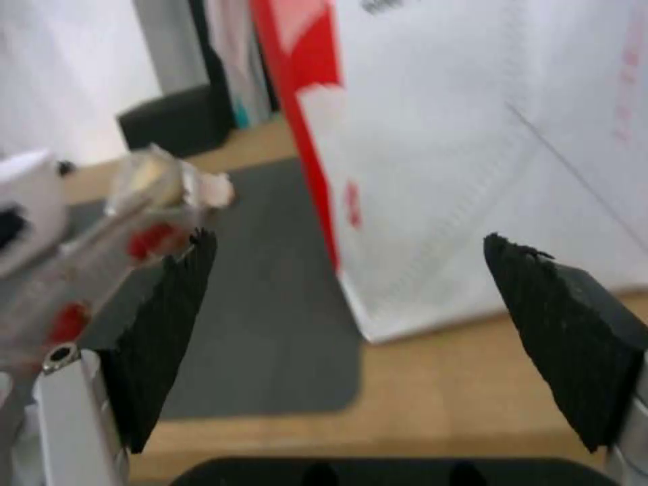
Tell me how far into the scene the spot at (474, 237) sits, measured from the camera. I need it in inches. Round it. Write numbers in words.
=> eight inches
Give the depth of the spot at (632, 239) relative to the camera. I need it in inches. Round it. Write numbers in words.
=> eight inches
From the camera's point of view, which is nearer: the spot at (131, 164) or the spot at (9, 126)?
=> the spot at (131, 164)
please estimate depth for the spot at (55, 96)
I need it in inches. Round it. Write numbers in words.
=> thirty-three inches
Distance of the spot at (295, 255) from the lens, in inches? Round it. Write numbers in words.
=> fourteen inches
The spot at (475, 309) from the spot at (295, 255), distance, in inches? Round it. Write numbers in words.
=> seven inches
